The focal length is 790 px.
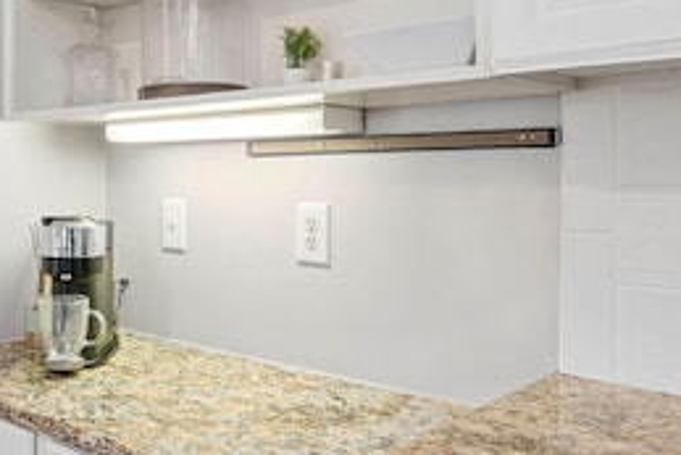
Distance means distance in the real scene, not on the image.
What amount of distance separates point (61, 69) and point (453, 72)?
1058 millimetres

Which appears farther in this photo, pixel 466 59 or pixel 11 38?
pixel 11 38

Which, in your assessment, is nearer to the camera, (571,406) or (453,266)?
(571,406)

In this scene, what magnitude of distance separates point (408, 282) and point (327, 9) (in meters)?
0.55

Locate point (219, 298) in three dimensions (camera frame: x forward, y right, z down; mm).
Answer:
(1764, -274, 156)

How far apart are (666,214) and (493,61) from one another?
38cm

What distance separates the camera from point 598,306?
134cm

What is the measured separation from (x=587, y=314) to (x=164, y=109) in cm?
78

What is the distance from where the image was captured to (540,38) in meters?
1.06

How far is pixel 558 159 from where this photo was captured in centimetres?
137

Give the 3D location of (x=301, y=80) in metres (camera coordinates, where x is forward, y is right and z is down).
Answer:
(1.49, -0.08, -0.28)

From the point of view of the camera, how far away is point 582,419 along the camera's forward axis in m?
1.15

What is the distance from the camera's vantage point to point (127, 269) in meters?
1.94

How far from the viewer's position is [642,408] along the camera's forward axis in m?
1.22

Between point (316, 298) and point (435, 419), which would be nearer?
point (435, 419)

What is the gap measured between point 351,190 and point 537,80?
0.48 m

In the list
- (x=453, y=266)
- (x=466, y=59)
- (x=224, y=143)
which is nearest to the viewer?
(x=466, y=59)

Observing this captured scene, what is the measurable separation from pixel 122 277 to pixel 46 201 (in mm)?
276

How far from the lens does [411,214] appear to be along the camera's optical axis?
59.5 inches

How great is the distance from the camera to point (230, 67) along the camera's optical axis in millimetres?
1661

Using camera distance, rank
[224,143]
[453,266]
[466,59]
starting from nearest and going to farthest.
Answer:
[466,59], [453,266], [224,143]

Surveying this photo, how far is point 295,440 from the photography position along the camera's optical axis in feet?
3.99

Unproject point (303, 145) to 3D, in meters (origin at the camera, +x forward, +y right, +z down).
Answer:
(1.63, -0.08, -0.17)
